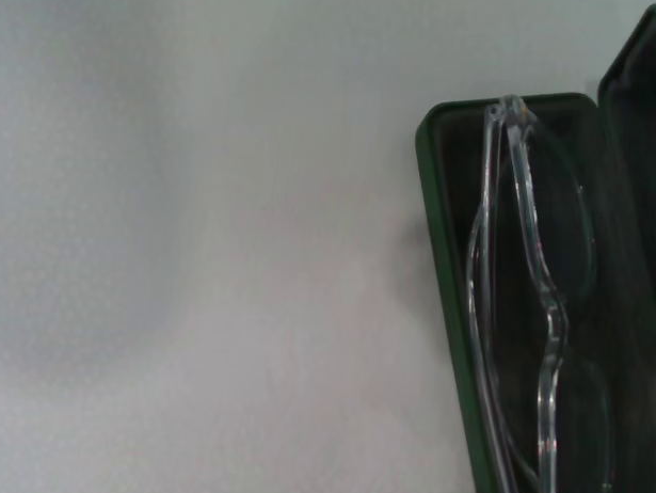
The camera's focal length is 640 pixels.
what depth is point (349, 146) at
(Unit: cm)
Approx. 23.0 cm.
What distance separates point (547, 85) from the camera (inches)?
Approx. 9.8 in.
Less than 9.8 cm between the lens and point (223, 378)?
No.
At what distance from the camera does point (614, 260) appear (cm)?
Approx. 21.7 cm.
